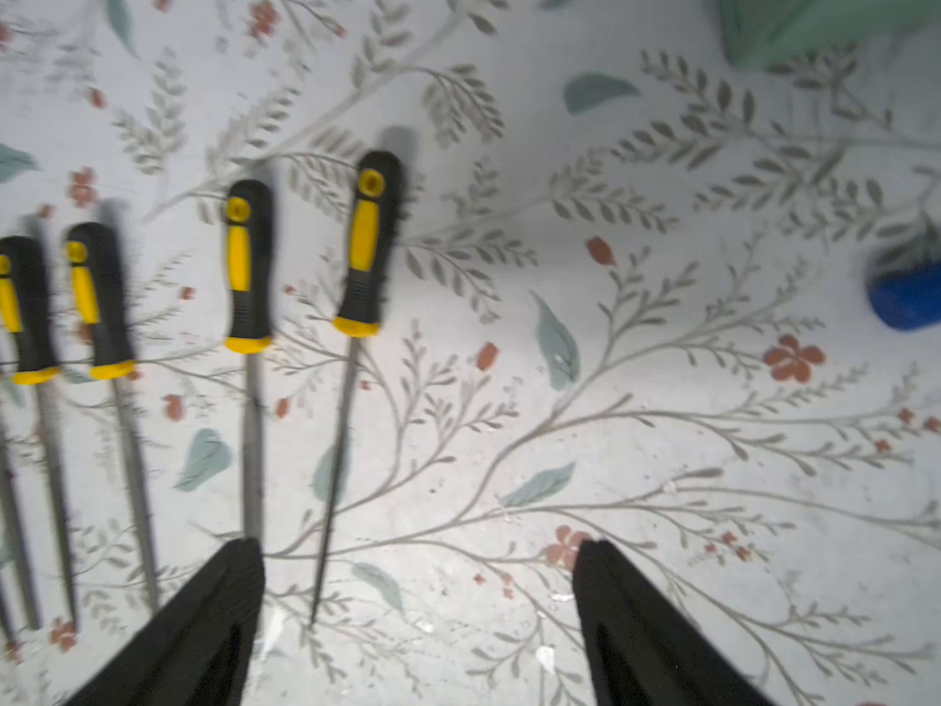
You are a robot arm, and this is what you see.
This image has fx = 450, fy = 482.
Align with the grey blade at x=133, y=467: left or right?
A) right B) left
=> B
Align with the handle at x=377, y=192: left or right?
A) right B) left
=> B
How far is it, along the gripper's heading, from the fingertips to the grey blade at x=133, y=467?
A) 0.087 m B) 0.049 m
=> A
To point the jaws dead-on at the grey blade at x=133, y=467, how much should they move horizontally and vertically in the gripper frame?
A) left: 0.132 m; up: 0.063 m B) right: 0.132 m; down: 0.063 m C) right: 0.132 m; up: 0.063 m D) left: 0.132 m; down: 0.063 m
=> D
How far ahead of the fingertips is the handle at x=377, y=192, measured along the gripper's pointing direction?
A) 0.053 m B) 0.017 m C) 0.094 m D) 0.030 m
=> C
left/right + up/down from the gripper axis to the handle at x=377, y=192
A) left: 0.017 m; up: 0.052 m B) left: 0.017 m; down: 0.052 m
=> A
